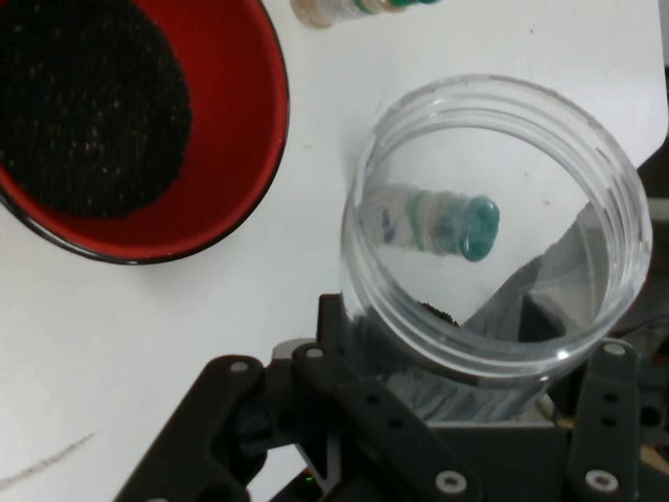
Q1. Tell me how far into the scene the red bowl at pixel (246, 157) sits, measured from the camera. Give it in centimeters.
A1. 33.7 centimeters

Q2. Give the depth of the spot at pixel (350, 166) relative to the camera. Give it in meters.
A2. 0.450 meters

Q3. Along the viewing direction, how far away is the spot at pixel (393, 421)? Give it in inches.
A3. 4.3 inches

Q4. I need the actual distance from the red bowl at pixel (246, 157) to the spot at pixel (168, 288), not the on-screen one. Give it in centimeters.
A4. 9.3 centimeters

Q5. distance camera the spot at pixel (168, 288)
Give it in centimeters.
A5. 36.9 centimeters

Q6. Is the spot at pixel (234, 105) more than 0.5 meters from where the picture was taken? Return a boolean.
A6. false

